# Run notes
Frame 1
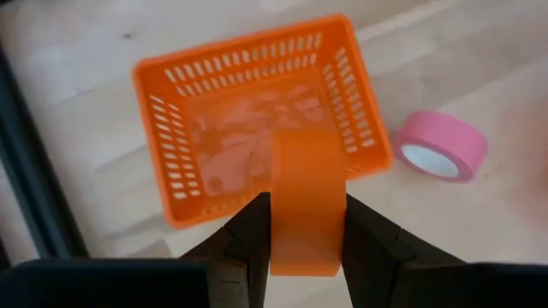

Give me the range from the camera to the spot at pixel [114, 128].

In camera coordinates, the spot at pixel [114, 128] has a depth of 0.229 m.

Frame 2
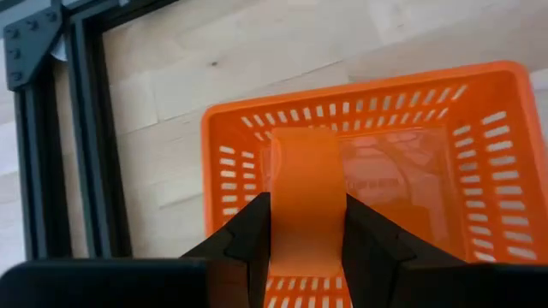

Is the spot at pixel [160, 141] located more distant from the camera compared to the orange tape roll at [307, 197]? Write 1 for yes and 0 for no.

1

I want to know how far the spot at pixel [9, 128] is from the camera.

Looking through the camera, the spot at pixel [9, 128] is about 0.240 m away.

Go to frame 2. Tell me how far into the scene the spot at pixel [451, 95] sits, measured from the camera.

The spot at pixel [451, 95] lies at roughly 0.139 m from the camera.

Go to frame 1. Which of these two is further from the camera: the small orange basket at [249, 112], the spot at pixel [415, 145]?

Of the small orange basket at [249, 112] and the spot at pixel [415, 145], the camera is farther from the small orange basket at [249, 112].

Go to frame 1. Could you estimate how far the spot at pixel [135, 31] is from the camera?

The spot at pixel [135, 31] appears at a camera distance of 0.237 m.

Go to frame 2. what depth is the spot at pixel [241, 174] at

Seen from the camera, the spot at pixel [241, 174] lies at a depth of 0.171 m.

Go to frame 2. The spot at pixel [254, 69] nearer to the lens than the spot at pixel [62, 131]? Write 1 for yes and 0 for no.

1

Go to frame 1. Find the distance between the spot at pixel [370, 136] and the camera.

Relative to the camera, the spot at pixel [370, 136] sits at a depth of 0.193 m.

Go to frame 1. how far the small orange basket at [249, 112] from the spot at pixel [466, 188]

The small orange basket at [249, 112] and the spot at pixel [466, 188] sit about 0.202 m from each other.

